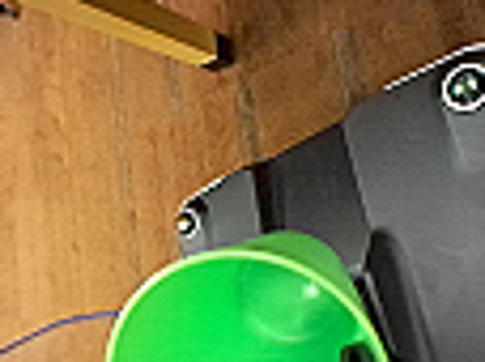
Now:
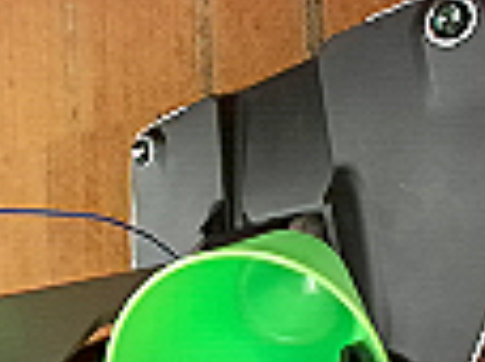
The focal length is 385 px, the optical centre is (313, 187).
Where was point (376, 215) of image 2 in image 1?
[417, 278]
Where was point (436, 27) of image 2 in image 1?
[453, 94]
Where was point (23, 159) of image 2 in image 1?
[78, 225]
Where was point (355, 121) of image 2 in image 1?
[385, 186]
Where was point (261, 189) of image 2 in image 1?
hidden
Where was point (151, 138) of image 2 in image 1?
[193, 210]
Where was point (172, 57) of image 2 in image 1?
[205, 121]
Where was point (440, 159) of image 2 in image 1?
[474, 220]
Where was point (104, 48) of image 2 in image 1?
[143, 118]
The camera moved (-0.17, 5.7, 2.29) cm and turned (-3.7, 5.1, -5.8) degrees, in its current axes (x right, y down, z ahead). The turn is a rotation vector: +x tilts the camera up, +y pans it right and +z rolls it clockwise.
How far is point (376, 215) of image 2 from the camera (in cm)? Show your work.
Match in image 1: (417, 278)
Lens distortion: small
Without the rotation = (417, 278) rotated by (3.7, -5.1, 5.8) degrees = (372, 259)
Shift in y = 259 - 215 = 44 px
Pixels from centre = 259 - 187 = 72 px
Depth = (focal length * move down - pixels from centre * move ahead) / shift = (385 * 5.7 - 72 * 2.29) / 44 = (2194.5 - 164.88) / 44 = 2029.62 / 44 = 46.1 cm
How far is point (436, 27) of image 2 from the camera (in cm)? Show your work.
Match in image 1: (453, 94)
Lens distortion: small
Without the rotation = (453, 94) rotated by (3.7, -5.1, 5.8) degrees = (427, 83)
Shift in y = 83 - 27 = 56 px
Pixels from centre = 83 - 187 = -104 px
Depth = (focal length * move down - pixels from centre * move ahead) / shift = (385 * 5.7 - (-104) * 2.29) / 56 = (2194.5 - (-238.16)) / 56 = 2432.66 / 56 = 43.4 cm
